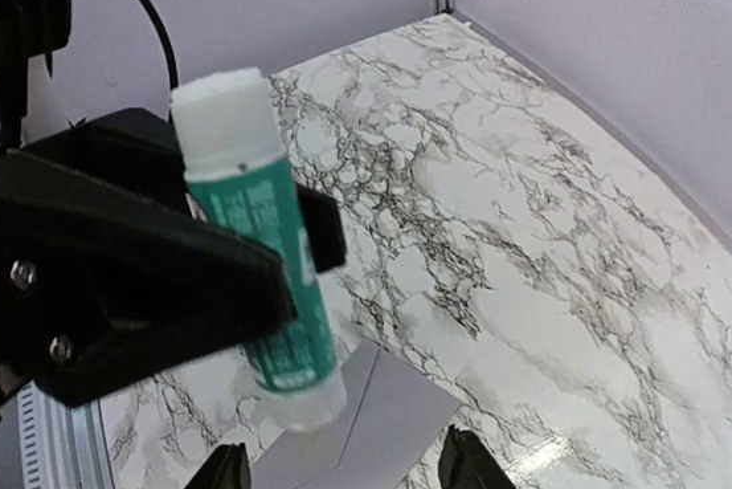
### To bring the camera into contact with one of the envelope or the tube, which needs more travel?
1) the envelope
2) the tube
1)

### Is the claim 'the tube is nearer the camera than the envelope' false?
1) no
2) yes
1)

